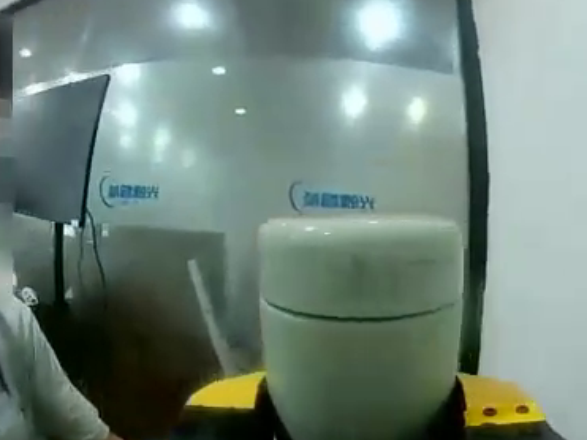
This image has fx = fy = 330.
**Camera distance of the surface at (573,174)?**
49.8 cm.

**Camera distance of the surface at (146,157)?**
99.8 cm.

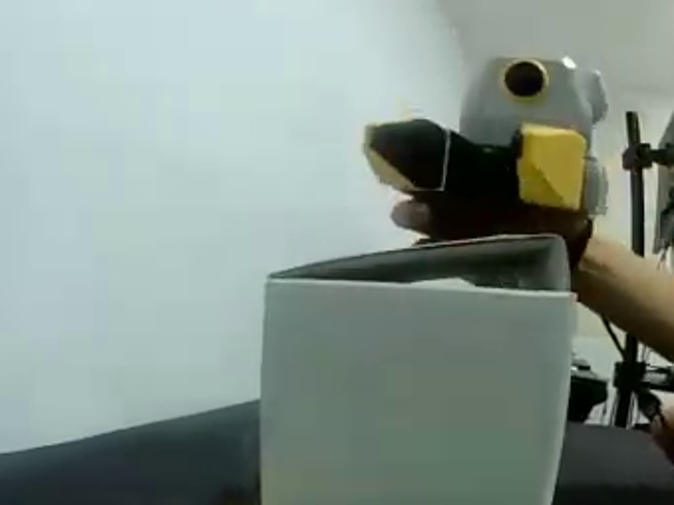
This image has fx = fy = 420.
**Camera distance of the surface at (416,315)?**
8.4 cm.

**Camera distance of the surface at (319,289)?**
9.2 cm.

